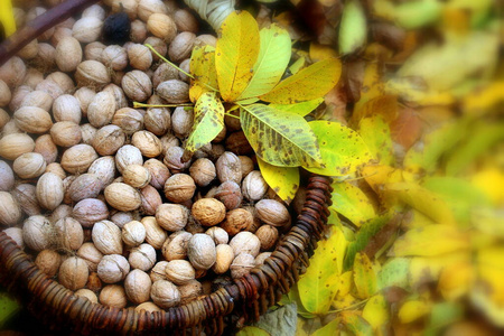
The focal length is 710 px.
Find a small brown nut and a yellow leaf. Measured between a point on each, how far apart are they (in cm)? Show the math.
Small brown nut: pixel (138, 286), depth ≈ 80.0 cm
Yellow leaf: pixel (236, 54), depth ≈ 83.1 cm
Difference in the image plane ≈ 28.6 cm
Depth difference = 83.1 − 80.0 = 3.1 cm
Straight-line distance = √(difference in the image plane² + depth difference²) = √(28.6² + 3.1²) = 28.8 cm
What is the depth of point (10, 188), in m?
0.831
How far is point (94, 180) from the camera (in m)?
0.837
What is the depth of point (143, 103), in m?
0.911
